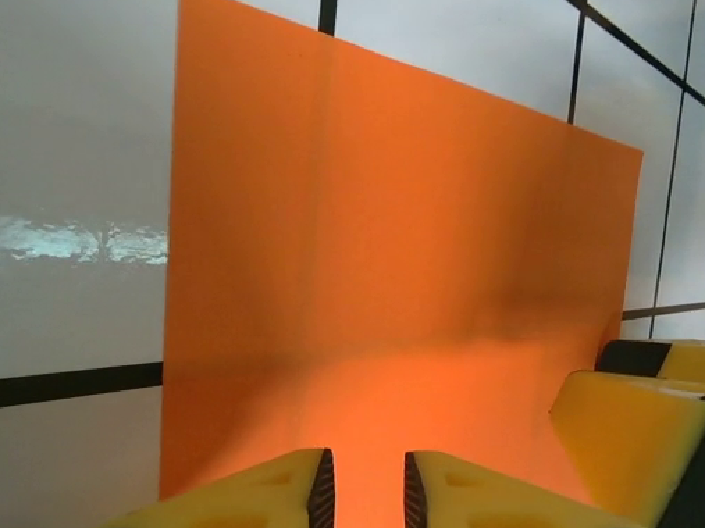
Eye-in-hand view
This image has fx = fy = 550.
> At what distance from the camera does the spot at pixel (175, 478) appear? [m] Just the number.
0.093
> How much more remote from the camera is the spot at pixel (423, 364) than the spot at pixel (672, 520)? [m] Just the number.
0.033
> nearer the camera? the spot at pixel (270, 289) or the spot at pixel (46, 68)
spot at pixel (46, 68)
> Could you work out the distance between the spot at pixel (148, 241) and the spot at pixel (423, 364)? [m] Just the number.
0.076
> In this picture, how far from the camera is the spot at pixel (249, 300)? [m] Just the number.
0.099
> camera to the spot at pixel (148, 241) distance pls
[m] Just the number.
0.085
> Tell me how far it is between the spot at pixel (46, 68) and the spot at pixel (270, 289). [m] Just the number.
0.049
